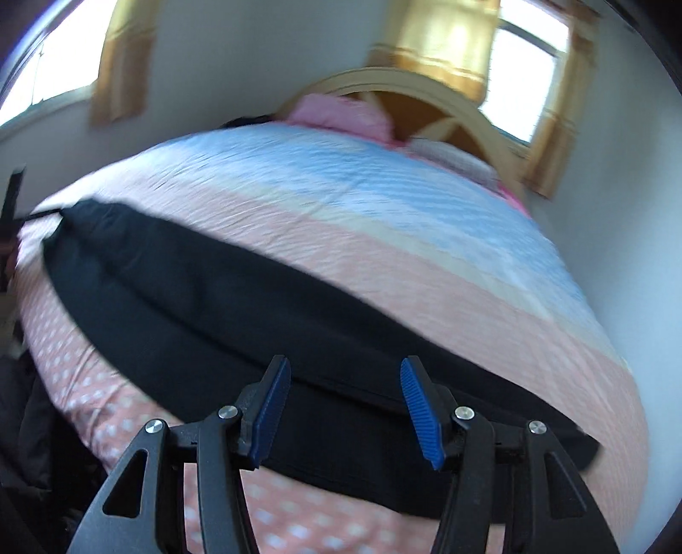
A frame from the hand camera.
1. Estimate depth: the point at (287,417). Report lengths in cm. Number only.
18.3
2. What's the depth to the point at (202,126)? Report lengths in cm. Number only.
152.0
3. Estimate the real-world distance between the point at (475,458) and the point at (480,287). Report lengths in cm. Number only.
41.2
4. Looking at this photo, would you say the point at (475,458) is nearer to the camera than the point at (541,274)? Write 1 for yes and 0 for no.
1
